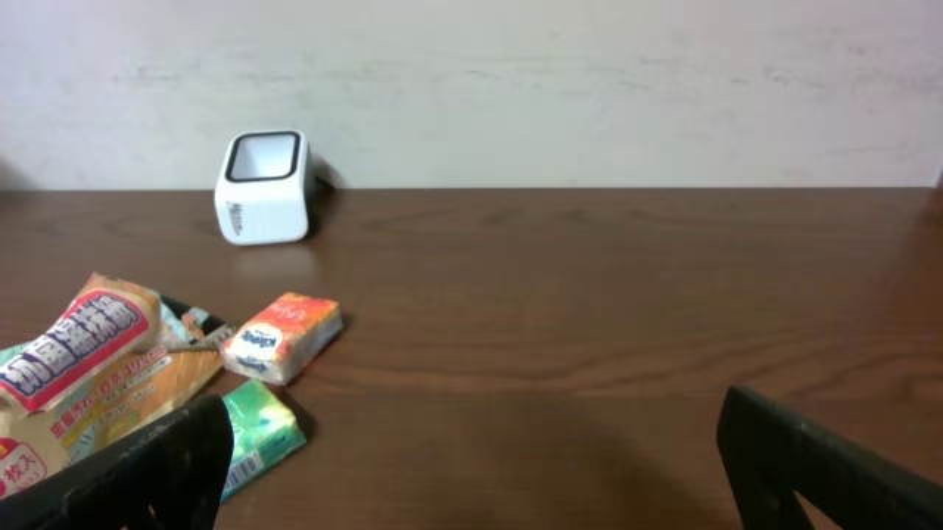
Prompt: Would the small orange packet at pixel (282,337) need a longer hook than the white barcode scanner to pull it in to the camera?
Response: No

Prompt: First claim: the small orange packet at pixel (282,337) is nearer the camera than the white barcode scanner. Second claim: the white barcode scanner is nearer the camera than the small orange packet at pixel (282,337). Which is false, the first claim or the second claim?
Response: The second claim

